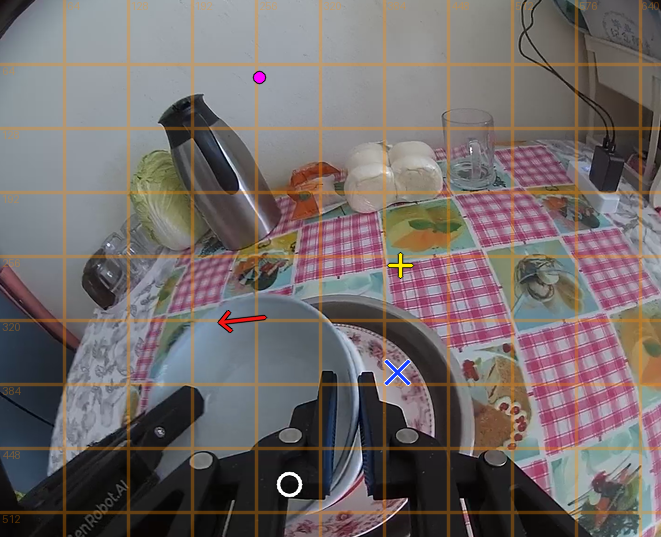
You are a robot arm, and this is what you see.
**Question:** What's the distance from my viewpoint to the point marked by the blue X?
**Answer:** 21.1 cm

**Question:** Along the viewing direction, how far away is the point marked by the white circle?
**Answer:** 5.8 cm

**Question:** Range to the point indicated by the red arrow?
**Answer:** 15.6 cm

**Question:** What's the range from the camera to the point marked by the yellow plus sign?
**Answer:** 34.8 cm

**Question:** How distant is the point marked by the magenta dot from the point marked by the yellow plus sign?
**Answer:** 45.0 cm

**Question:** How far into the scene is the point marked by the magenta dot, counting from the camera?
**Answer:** 46.3 cm

